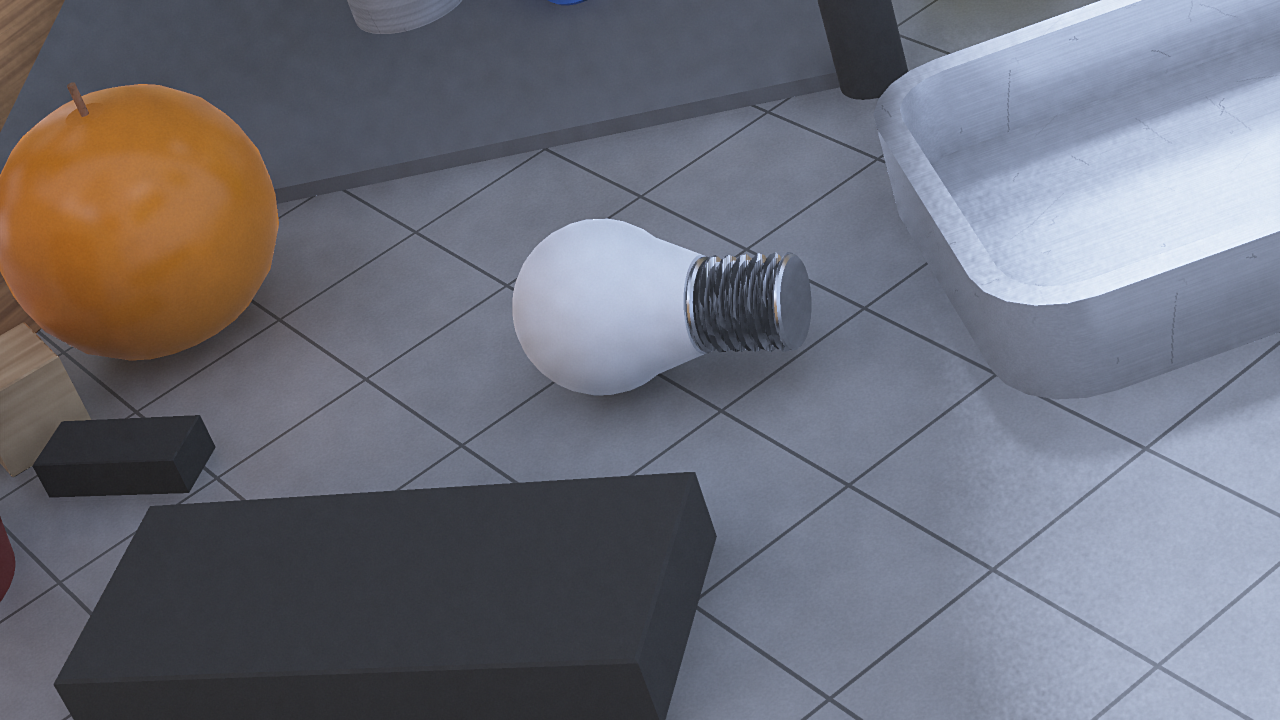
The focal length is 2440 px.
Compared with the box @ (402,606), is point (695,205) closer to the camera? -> no
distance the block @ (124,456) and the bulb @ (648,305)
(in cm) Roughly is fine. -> 16
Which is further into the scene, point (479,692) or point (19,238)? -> point (19,238)
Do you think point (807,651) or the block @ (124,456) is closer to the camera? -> point (807,651)
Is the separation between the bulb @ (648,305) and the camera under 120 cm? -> yes
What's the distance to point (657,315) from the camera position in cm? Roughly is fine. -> 63
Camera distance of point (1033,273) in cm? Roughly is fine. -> 65
